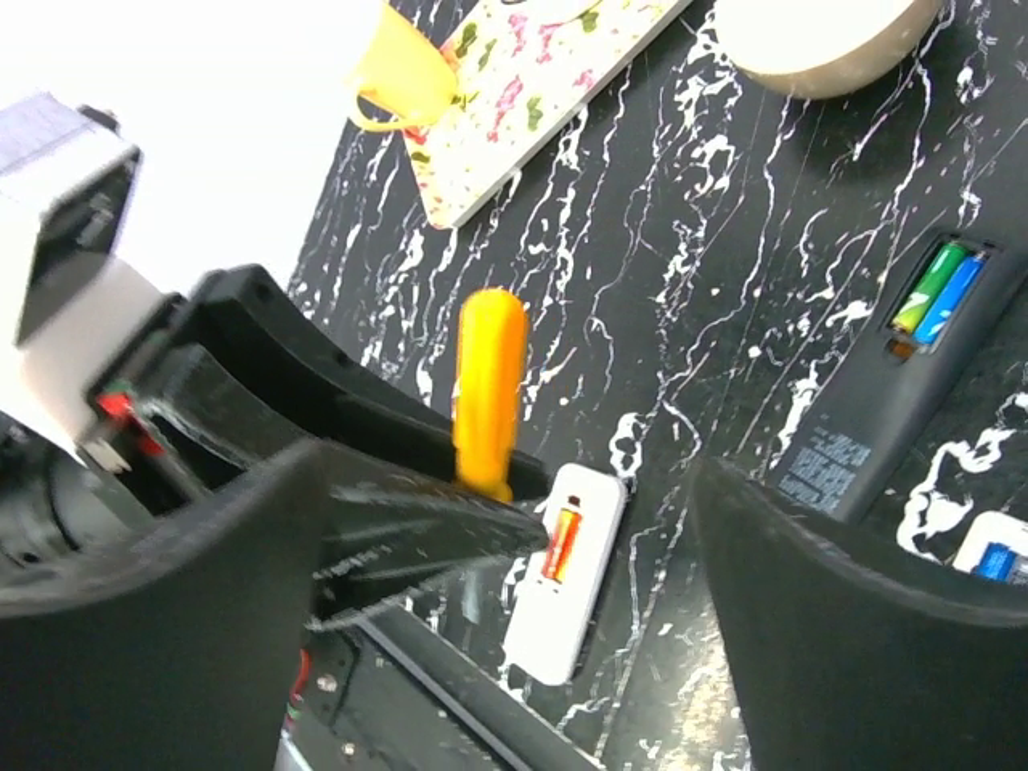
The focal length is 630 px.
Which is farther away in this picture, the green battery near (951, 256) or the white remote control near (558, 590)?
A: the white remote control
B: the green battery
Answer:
A
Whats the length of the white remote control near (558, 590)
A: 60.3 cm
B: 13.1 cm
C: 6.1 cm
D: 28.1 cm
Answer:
B
